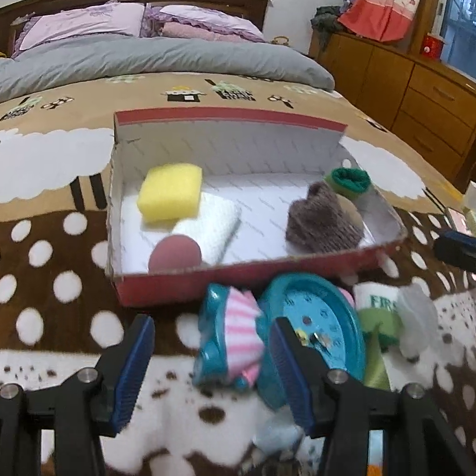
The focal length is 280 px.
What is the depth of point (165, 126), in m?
0.26
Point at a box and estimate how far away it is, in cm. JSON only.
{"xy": [260, 159], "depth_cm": 32.0}
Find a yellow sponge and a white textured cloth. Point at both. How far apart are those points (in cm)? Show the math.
Yellow sponge: at (170, 194), depth ≈ 24.7 cm
White textured cloth: at (215, 225), depth ≈ 24.7 cm
Difference in the image plane ≈ 5.0 cm
Depth difference = 24.7 - 24.7 = 0.0 cm
Distance = √(difference in the image plane² + depth difference²) = √(5.0² + 0.0²) = 5.0 cm
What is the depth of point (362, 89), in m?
1.41
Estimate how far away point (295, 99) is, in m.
0.69
